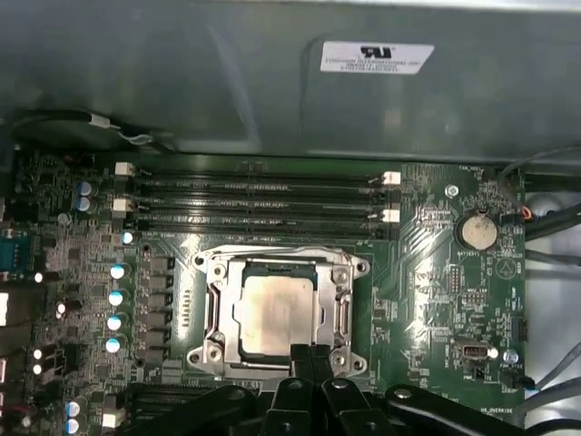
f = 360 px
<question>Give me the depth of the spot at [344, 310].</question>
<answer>20.1 centimeters</answer>
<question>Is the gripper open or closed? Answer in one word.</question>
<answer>Closed</answer>
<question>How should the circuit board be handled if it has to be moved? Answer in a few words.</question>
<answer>By its edges, with static protection</answer>
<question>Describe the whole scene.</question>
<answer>A green circuit board sits inside a grey metal case, with a processor held in a metal frame near the middle. Long dark memory slots run above the processor, a round silver battery is to its right, and cables run along the right side. A black gripper reaches in from the bottom of the view.</answer>
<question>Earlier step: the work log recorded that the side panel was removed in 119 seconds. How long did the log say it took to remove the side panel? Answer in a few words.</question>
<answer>119 seconds</answer>
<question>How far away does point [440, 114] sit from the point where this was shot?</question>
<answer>14.3 centimeters</answer>
